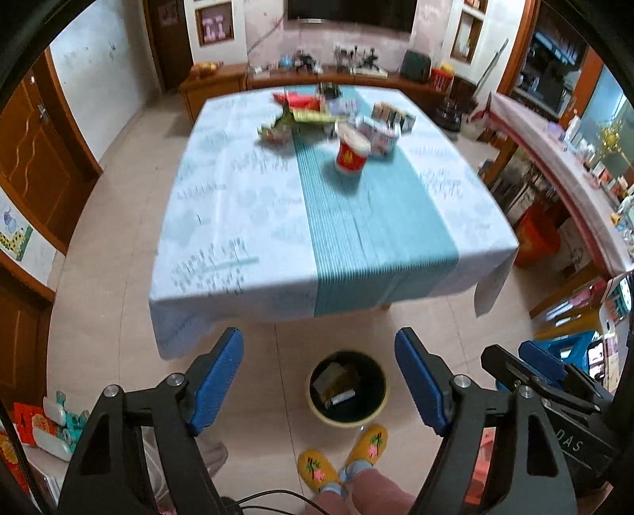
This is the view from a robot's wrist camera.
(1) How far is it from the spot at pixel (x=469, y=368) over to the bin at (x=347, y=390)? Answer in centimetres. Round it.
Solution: 56
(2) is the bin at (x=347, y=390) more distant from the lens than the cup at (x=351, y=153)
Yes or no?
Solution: yes
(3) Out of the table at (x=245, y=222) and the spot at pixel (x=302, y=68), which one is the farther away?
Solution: spot at pixel (x=302, y=68)
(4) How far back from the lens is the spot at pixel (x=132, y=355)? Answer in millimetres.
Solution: 803
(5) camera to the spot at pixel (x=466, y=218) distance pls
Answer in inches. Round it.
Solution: 15
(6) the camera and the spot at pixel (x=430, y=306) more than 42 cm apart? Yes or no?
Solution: yes
